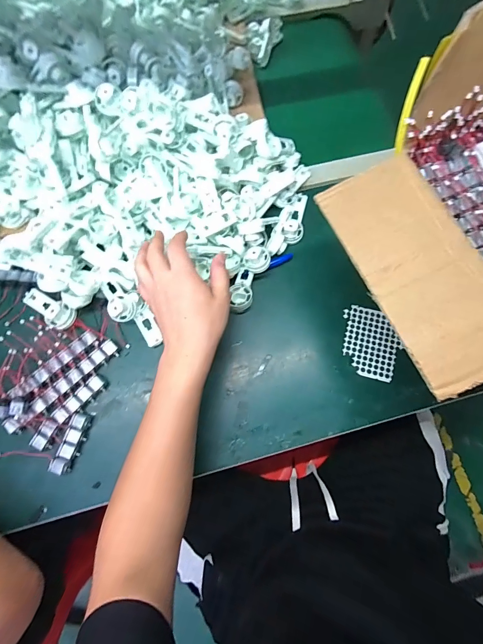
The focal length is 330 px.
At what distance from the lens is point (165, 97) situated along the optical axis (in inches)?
19.10

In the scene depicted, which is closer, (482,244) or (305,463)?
(482,244)

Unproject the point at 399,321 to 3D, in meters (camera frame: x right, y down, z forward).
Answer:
(0.160, -0.001, 0.326)

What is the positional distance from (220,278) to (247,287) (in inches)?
3.85

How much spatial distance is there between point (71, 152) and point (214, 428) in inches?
17.48

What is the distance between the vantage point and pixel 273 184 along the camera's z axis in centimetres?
51.7

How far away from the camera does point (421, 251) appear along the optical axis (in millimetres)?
337

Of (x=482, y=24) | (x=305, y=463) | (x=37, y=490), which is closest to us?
(x=482, y=24)

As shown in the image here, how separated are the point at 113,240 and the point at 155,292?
0.165 metres

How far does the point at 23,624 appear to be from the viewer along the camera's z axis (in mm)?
393

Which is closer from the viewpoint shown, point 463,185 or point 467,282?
point 467,282

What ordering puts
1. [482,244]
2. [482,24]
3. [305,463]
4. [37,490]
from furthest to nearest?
[305,463] > [37,490] > [482,244] > [482,24]

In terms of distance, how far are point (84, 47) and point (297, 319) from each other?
510mm

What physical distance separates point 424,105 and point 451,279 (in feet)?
0.602

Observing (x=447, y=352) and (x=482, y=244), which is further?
(x=482, y=244)

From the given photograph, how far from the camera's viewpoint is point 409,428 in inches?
23.20

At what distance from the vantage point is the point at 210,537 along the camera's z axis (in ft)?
1.717

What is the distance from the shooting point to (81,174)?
48.0cm

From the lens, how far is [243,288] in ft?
1.632

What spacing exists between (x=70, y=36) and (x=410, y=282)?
0.597m

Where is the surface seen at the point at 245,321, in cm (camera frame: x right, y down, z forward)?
(0.7, -0.2, 50.3)

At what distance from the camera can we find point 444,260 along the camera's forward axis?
13.10 inches

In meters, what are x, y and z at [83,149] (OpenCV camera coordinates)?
(-0.233, -0.255, 0.492)
